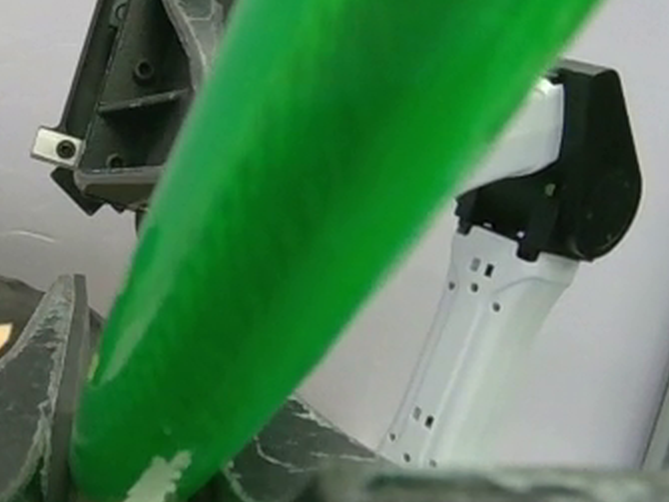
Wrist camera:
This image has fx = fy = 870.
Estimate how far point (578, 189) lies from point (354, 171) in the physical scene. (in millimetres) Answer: about 502 mm
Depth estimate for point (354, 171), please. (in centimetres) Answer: about 5.3 cm
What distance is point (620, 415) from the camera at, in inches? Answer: about 37.1 in
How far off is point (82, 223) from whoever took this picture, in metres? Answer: about 0.892 m
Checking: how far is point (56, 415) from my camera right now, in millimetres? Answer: about 87 mm
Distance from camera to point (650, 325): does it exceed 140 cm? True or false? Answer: false
